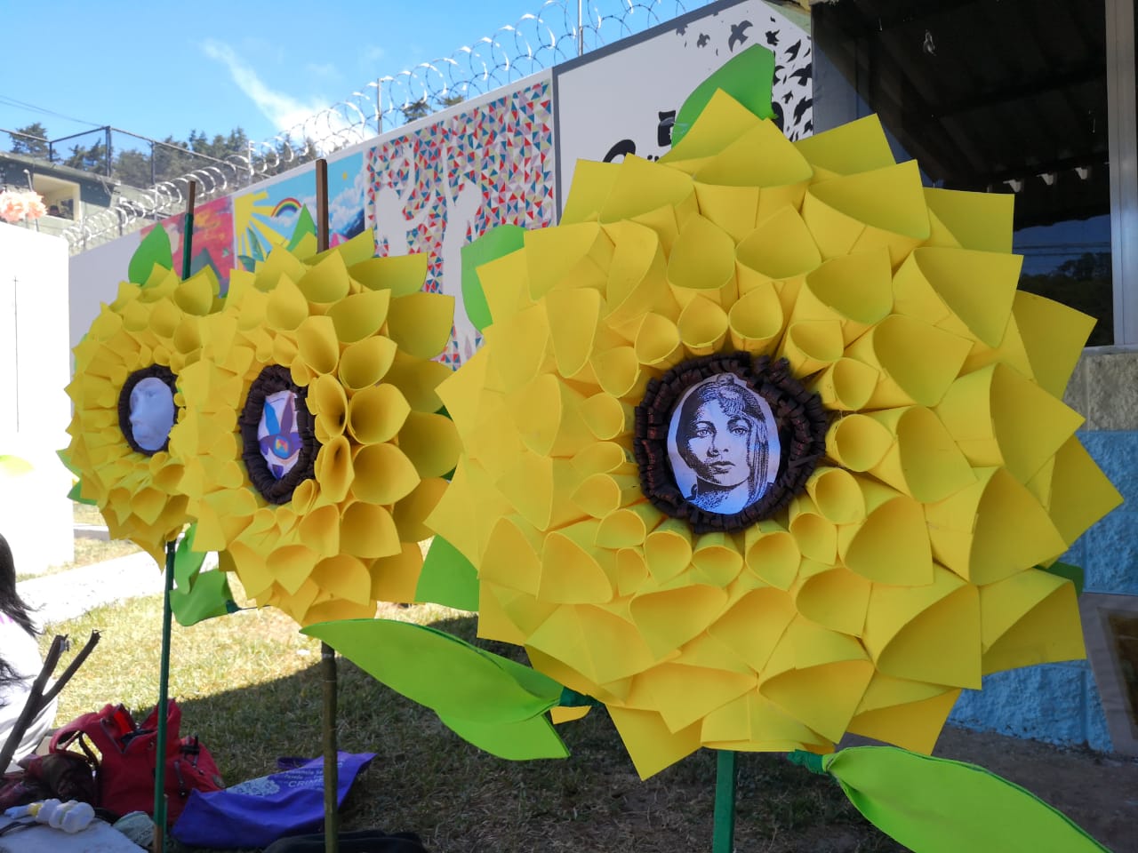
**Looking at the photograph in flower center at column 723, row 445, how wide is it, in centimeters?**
about 18.7 centimeters

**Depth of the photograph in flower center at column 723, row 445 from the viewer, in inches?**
about 61.1 inches

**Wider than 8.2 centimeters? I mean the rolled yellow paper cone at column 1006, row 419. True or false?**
true

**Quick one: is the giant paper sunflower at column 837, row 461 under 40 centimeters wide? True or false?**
false

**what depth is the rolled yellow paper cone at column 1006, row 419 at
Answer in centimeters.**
about 145.9 centimeters

